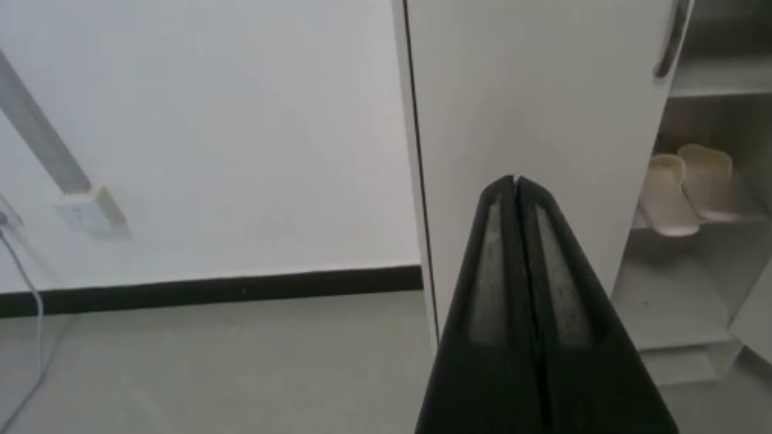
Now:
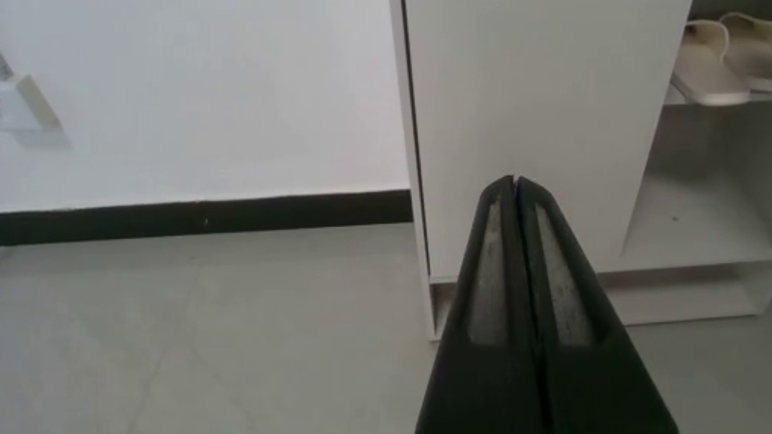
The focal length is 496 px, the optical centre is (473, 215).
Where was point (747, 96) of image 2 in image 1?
[696, 228]
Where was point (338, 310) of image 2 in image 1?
[361, 375]
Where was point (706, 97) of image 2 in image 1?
[663, 229]
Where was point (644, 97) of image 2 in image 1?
[611, 242]
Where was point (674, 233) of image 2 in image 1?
[644, 317]
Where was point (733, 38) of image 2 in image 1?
[690, 167]
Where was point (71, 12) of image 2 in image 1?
[143, 141]
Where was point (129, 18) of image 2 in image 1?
[189, 144]
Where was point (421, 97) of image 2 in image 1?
[437, 250]
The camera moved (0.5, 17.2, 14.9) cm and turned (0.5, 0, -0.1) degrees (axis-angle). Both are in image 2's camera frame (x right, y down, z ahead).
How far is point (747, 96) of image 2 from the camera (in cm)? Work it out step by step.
Same point in image 1: (696, 228)
Lens distortion: small
With the camera's turn undone = (696, 228) rotated by (-0.5, 0, 0.1) degrees = (696, 233)
Shift in y = 233 - 96 = 137 px
Pixels from centre = 233 - 215 = 18 px
Depth = (focal length * move down - pixels from centre * move ahead) / shift = (496 * 17.2 - 18 * 14.9) / 137 = (8531.2 - 268.2) / 137 = 8263 / 137 = 60.3 cm
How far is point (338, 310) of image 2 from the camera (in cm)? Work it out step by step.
Same point in image 1: (361, 375)
Lens distortion: small
With the camera's turn undone = (361, 375) rotated by (-0.5, 0, 0.1) degrees = (360, 380)
Shift in y = 380 - 310 = 70 px
Pixels from centre = 380 - 215 = 165 px
Depth = (focal length * move down - pixels from centre * move ahead) / shift = (496 * 17.2 - 165 * 14.9) / 70 = (8531.2 - 2458.5) / 70 = 6072.7 / 70 = 86.8 cm
